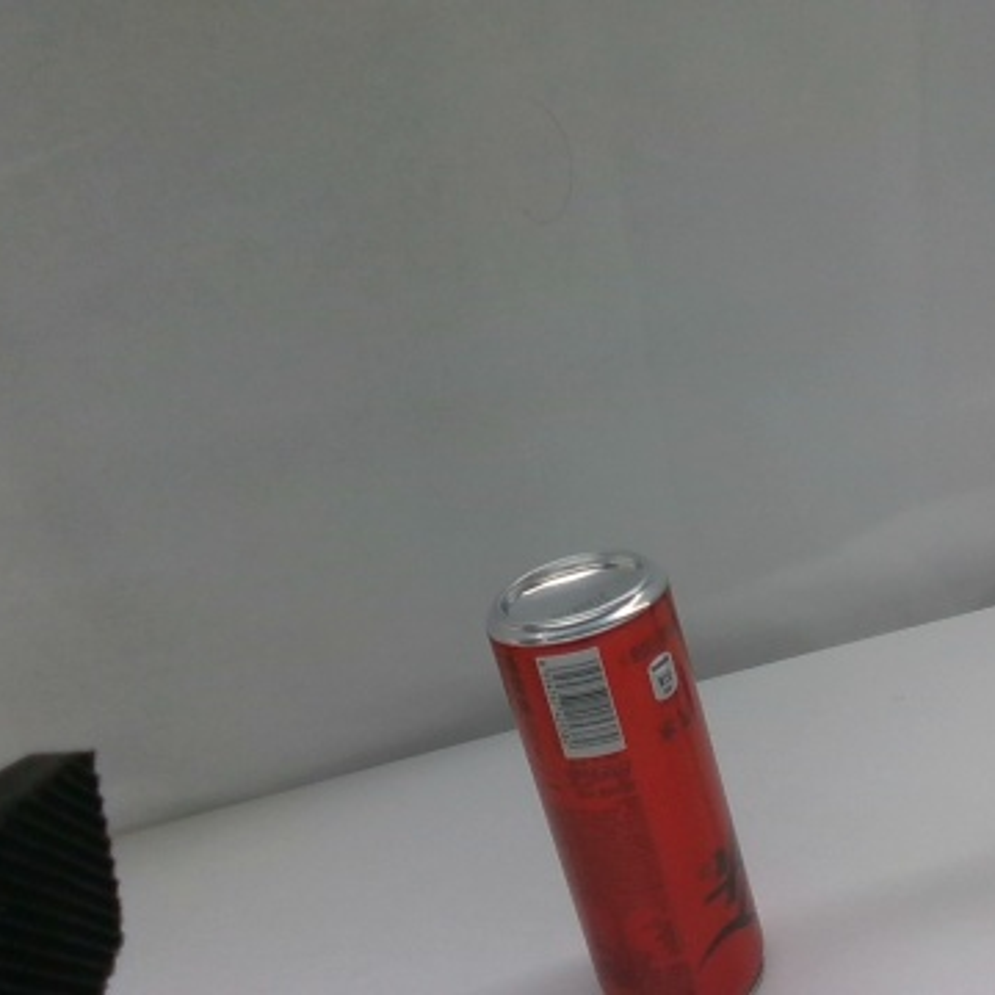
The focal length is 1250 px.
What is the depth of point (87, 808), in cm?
11.5
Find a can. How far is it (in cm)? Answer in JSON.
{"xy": [584, 623], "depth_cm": 33.5}
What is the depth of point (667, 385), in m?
0.58
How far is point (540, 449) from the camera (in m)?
0.58
